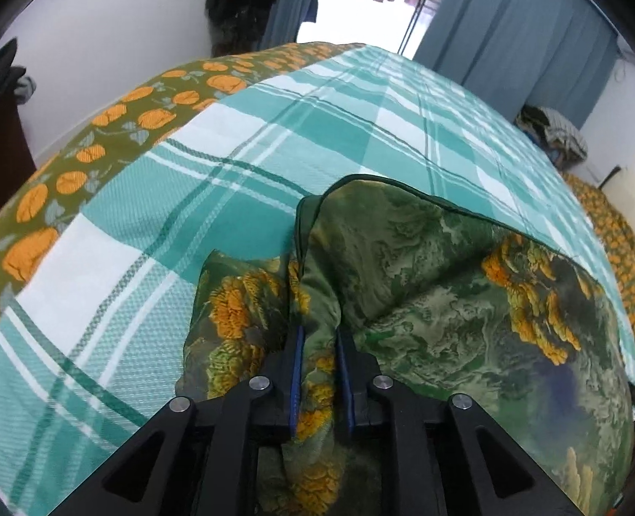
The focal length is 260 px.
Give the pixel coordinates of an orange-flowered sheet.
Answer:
(105, 135)

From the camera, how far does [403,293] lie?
0.409 feet

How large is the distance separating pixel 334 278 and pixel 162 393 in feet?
0.300

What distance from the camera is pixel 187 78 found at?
22.9 centimetres

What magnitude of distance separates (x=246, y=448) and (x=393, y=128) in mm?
333

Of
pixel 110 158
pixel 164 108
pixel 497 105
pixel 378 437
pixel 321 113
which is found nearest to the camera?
pixel 378 437

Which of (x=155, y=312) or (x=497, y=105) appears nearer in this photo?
(x=155, y=312)

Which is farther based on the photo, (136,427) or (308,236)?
(308,236)

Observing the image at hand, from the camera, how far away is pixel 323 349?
0.100m

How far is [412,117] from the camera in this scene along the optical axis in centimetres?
34.1

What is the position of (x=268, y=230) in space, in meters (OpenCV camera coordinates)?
(-0.028, -0.016, 0.146)

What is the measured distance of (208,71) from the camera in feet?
0.842

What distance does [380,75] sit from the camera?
0.492 m

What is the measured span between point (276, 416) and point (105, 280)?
10.7 centimetres

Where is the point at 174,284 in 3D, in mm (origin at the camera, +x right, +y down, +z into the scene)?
(-69, 12, 112)

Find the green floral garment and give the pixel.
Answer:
[464,317]

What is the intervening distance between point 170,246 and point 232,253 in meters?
0.035

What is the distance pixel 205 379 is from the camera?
0.267ft

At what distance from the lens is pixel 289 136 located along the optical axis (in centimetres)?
20.6
